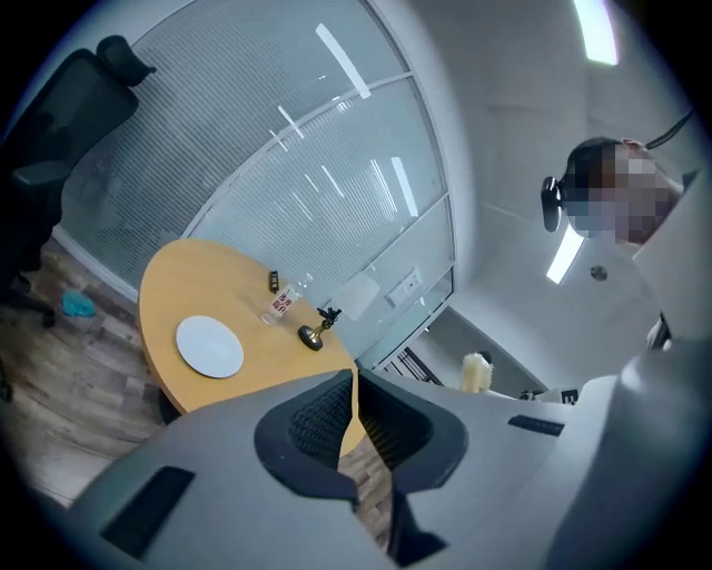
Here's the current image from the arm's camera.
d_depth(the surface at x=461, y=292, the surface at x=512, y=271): 86 cm
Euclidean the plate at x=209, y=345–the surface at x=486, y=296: 350 cm
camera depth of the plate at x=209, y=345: 28 cm
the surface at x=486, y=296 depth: 256 cm
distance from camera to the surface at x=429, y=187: 133 cm
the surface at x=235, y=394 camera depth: 25 cm
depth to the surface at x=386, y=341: 262 cm
